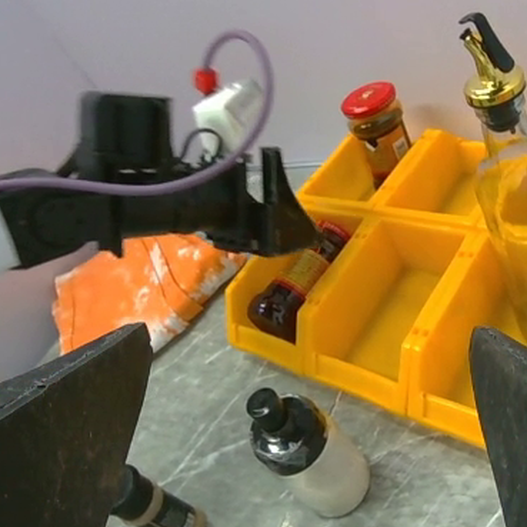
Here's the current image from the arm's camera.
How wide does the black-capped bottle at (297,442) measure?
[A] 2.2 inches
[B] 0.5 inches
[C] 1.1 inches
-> [A]
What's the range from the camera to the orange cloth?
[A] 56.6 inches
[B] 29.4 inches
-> [B]
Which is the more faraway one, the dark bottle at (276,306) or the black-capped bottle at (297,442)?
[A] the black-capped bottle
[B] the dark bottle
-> [B]
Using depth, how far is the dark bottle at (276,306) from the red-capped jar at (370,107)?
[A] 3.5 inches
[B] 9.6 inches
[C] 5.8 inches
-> [B]
